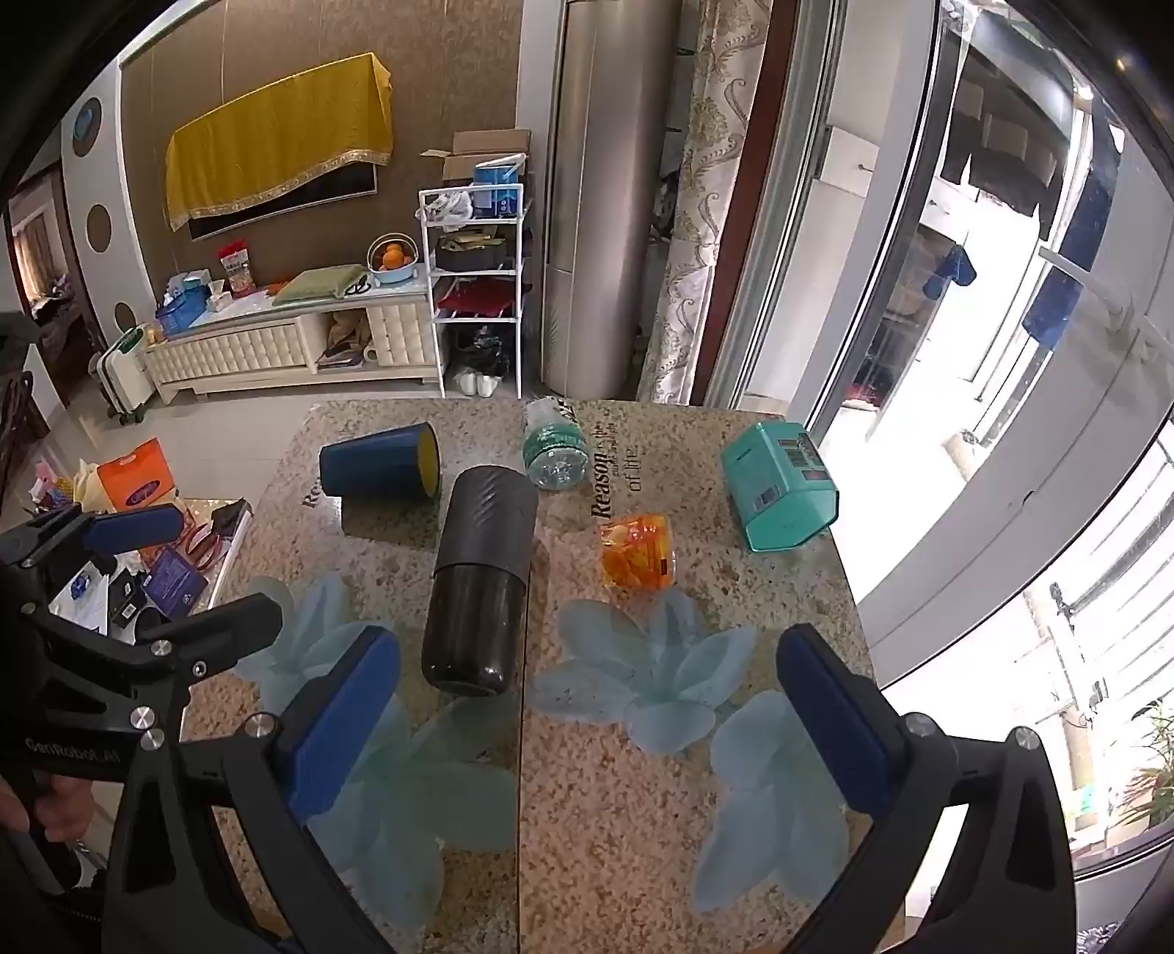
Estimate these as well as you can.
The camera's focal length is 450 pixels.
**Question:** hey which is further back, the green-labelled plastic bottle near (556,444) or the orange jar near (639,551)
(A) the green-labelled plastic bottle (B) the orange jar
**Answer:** (A)

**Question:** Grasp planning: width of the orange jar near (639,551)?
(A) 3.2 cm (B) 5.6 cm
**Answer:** (B)

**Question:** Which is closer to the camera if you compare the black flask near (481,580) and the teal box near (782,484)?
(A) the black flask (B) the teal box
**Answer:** (A)

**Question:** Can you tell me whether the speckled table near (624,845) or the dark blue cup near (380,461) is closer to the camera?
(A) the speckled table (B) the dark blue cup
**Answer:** (A)

